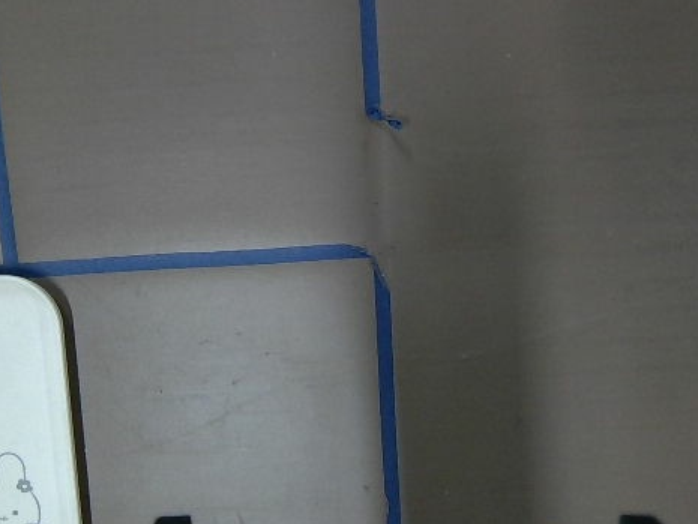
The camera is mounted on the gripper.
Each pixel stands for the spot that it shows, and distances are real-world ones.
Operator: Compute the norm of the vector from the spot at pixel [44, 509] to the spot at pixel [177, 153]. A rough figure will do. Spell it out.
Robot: ten inches
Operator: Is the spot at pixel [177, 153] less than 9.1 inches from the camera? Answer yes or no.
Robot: no
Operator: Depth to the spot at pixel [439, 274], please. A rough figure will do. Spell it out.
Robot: eighteen inches
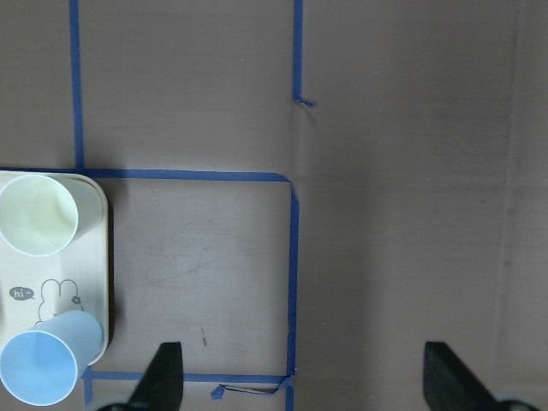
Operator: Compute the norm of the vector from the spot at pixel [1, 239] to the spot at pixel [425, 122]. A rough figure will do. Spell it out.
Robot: twenty inches
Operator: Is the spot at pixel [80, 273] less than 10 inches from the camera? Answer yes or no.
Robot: no
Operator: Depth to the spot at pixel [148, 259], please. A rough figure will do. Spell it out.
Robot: eighteen inches
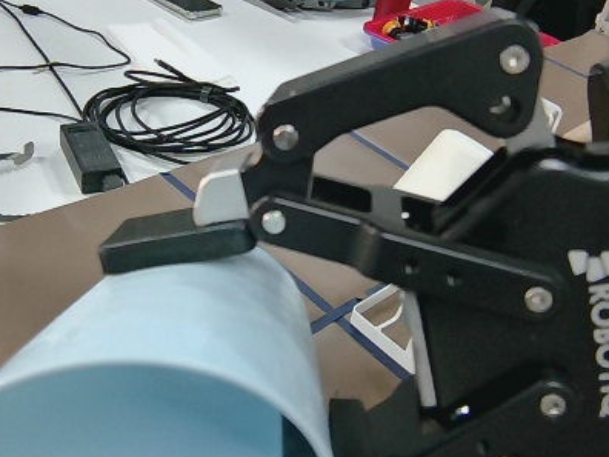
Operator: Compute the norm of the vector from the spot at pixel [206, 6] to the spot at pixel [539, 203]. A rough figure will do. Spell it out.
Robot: forty-seven inches
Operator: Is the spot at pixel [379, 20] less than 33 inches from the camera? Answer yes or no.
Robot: no
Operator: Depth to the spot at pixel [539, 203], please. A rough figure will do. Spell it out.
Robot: six inches
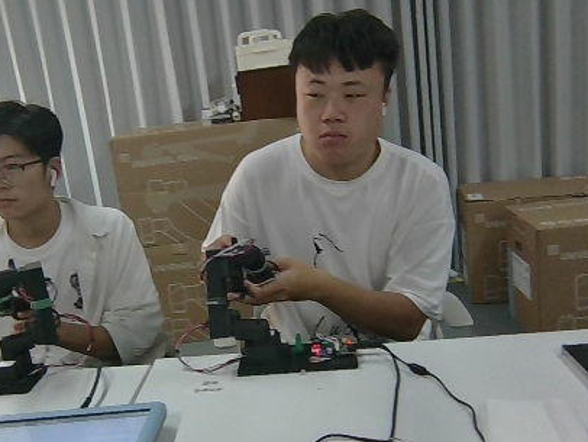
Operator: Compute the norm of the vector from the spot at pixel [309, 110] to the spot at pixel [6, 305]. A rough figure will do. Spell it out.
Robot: twenty-six inches
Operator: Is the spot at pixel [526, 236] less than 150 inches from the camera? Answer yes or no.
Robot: yes
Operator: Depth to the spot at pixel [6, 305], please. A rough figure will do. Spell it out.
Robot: forty-five inches
